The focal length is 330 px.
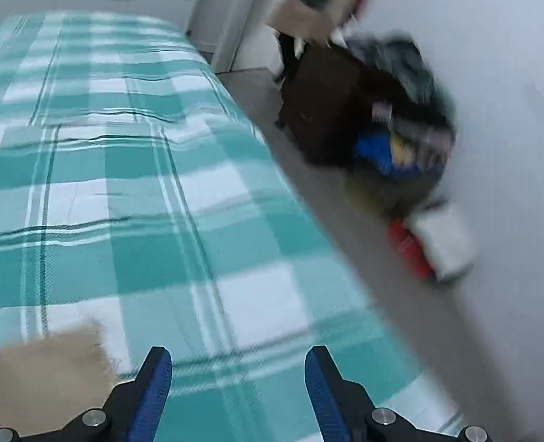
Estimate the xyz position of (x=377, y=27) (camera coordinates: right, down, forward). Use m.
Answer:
(0.619, -1.116, 1.542)

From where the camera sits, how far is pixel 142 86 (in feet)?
1.772

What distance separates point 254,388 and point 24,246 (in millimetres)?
269

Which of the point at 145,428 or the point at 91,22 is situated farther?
the point at 91,22

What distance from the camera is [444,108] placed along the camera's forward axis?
1277mm

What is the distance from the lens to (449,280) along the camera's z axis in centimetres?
145.9

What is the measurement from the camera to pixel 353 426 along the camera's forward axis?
2.77 inches

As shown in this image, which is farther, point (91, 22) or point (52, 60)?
point (91, 22)

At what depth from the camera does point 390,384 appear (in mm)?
289

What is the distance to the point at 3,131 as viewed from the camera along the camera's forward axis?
0.345 m

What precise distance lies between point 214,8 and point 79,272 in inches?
81.08

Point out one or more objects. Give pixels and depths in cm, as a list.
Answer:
- dark case (332, 109): 138.2 cm
- bedspread (126, 204): 34.2 cm

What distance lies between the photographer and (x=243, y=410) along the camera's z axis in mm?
241

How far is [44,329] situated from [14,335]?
3.1 cm

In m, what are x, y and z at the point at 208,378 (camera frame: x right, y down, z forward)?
(-0.053, 0.134, 0.250)

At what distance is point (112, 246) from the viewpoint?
0.985 feet

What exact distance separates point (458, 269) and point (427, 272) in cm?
15.5

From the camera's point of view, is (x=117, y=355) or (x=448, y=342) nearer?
(x=117, y=355)
